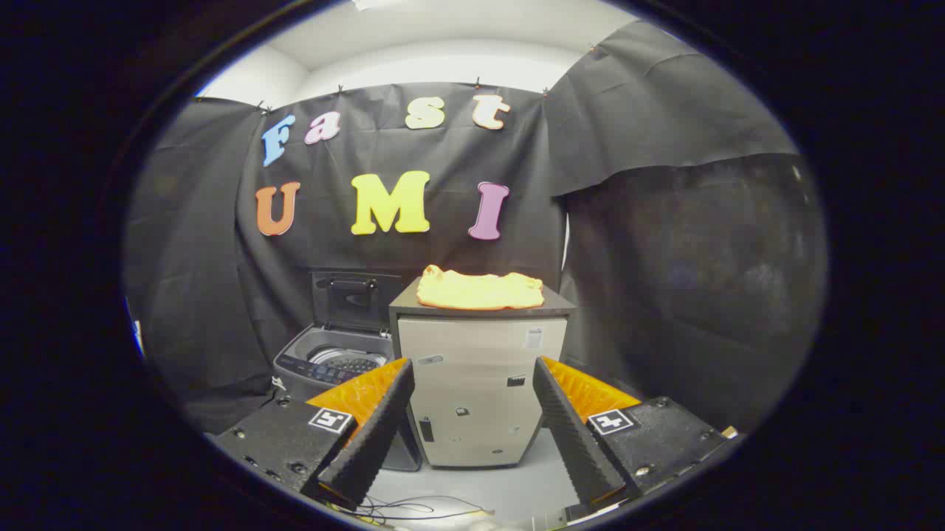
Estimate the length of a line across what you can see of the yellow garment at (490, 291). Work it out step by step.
Real size ≈ 27.4 cm
Opposite edges: (418, 284), (542, 296)
Size in the image = sqrt((542 - 418)^2 + (296 - 284)^2) = 125 px
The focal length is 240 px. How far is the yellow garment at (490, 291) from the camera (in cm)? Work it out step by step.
Depth = focal length * real size / size in the image = 240 * 27.4 / 125 = 52.6 cm
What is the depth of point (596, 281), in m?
0.87
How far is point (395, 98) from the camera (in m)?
0.85
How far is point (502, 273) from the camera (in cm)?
109.3
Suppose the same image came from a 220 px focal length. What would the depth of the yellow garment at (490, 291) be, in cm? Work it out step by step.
Depth = focal length * real size / size in the image = 220 * 27.4 / 125 = 48.2 cm
